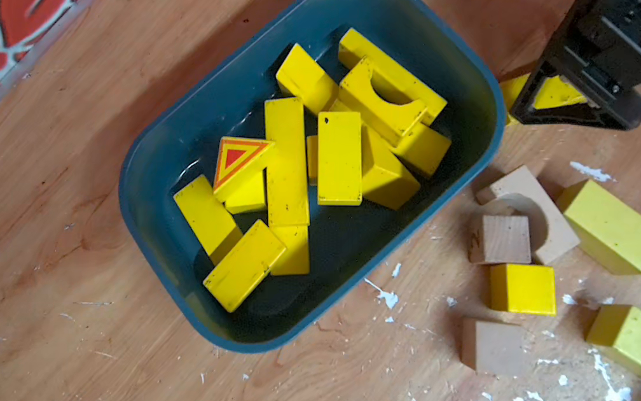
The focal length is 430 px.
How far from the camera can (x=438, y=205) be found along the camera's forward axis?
273mm

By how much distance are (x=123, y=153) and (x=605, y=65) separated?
333mm

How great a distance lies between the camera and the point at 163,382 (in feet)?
1.02

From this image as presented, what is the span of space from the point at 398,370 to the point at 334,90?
203mm

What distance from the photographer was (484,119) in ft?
0.98

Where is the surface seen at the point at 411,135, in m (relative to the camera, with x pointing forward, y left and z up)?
(0.333, -0.065, 0.046)

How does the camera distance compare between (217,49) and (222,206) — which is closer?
(222,206)

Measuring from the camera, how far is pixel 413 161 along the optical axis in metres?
0.33

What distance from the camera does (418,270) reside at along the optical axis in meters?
0.33

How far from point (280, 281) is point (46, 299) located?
19.2cm

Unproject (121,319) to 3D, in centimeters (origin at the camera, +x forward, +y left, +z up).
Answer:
(32.0, 15.8, -8.8)

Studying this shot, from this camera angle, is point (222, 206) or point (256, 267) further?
point (222, 206)

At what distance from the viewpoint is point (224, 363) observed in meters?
0.32

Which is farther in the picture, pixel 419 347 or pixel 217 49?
pixel 217 49

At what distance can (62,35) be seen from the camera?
0.36 metres

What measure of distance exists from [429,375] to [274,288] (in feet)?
0.41

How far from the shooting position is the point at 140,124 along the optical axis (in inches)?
13.79

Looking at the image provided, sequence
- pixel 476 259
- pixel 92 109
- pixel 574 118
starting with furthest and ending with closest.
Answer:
pixel 92 109, pixel 476 259, pixel 574 118

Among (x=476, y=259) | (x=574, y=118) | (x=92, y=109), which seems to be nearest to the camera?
(x=574, y=118)

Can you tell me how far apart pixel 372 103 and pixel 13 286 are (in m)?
0.32

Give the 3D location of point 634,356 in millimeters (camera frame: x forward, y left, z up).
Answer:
(295, -191, -90)

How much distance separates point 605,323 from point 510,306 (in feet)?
0.22

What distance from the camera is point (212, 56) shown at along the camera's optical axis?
36.2cm
